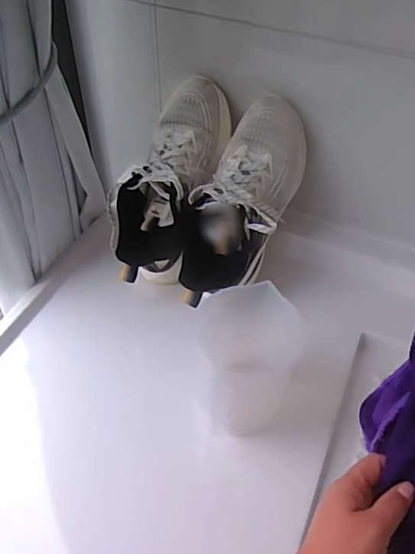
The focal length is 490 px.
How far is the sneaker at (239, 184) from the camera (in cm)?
63.8
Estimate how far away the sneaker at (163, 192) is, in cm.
65.5
